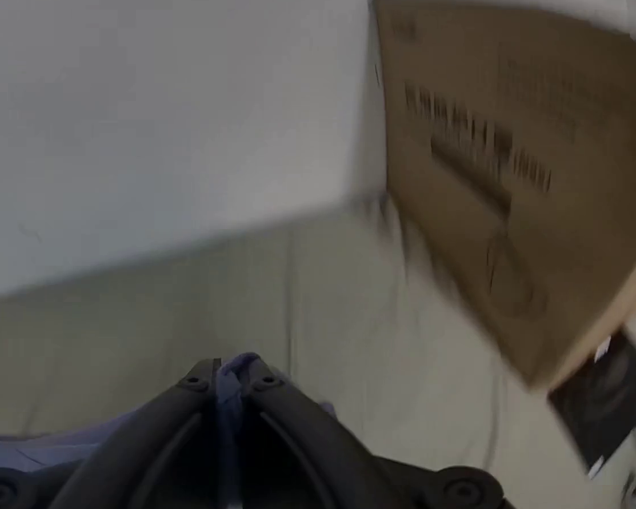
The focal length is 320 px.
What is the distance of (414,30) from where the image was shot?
460mm

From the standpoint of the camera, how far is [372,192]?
807mm

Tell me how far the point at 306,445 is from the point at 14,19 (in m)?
0.723

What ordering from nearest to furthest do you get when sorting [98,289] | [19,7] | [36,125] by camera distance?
[19,7], [36,125], [98,289]

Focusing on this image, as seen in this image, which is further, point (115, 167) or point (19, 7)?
point (115, 167)

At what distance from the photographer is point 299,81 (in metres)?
0.581

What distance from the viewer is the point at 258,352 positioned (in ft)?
1.644

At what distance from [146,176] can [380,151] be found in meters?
0.541

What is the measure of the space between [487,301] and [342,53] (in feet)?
1.708

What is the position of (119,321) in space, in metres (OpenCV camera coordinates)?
(-0.383, 0.142, 0.548)

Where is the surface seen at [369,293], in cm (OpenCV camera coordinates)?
(9.3, 6.9, 58.0)

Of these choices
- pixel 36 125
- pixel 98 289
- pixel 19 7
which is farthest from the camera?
pixel 98 289

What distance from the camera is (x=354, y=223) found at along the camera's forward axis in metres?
0.727

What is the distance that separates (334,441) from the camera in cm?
6.8

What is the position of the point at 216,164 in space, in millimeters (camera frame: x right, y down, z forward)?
(-209, -189, 638)

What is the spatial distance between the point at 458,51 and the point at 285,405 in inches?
19.74

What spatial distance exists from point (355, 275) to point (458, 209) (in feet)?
0.726

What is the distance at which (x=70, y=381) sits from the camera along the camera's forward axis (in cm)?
44.1

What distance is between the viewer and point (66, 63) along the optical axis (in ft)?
1.273

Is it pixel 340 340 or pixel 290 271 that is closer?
pixel 340 340

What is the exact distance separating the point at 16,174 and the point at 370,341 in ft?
2.580

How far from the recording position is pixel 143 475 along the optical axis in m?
0.050

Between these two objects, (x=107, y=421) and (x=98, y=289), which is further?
(x=98, y=289)
